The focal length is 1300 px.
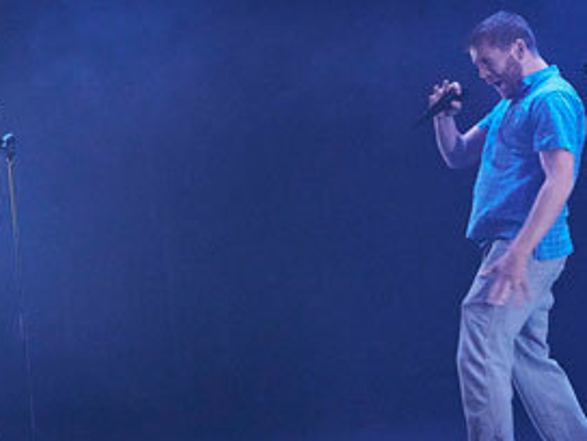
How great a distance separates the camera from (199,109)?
833 cm

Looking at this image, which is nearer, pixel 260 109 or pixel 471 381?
pixel 471 381

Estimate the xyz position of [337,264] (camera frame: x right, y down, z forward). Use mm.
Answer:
(272, 277, 8158)

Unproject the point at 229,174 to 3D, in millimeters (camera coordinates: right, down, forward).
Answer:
(-408, -296, 8317)

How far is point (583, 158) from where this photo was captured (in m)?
7.51

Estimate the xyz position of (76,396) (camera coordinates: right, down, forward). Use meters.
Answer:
(-1.45, 1.18, 8.58)

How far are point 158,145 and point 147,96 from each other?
1.08 ft

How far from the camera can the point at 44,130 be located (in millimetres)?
8576

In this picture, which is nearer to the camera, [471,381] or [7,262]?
[471,381]

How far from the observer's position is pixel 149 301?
853cm

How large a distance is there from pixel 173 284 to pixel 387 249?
4.71ft

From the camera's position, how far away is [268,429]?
7449 millimetres

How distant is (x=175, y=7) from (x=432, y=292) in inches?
94.0

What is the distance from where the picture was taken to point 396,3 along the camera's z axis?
7804 mm

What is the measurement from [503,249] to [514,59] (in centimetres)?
58

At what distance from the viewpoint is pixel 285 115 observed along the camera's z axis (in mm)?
8194

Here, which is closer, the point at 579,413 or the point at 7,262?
the point at 579,413

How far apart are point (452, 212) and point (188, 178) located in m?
1.71

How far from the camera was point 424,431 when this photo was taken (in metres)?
6.92

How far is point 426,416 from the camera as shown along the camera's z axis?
7.48 metres

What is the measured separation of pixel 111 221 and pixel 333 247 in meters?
1.52
